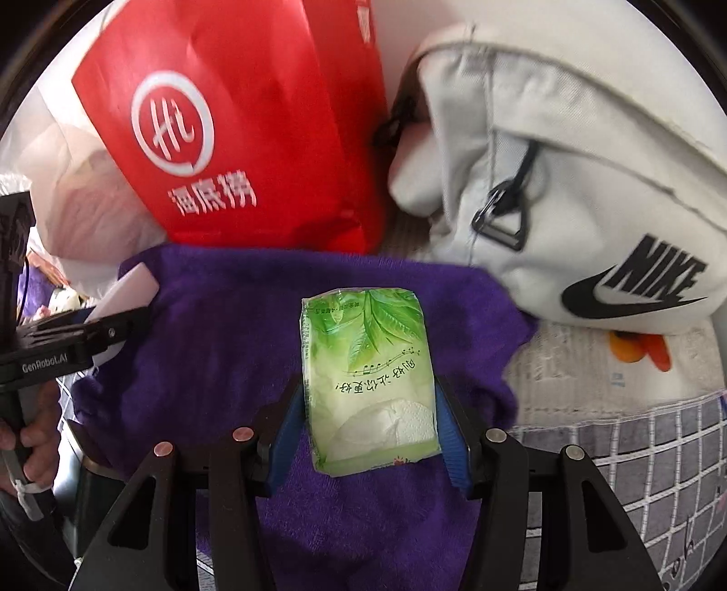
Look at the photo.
how far the white Nike bag at (x=568, y=191) from the green tissue pack at (x=368, y=378)
In m, please. 0.133 meters
the green tissue pack, width
In m, please. Around 0.053 meters across.
Which one is closer to the lens, the purple towel or the white Nike bag, in this image? The white Nike bag is in front.
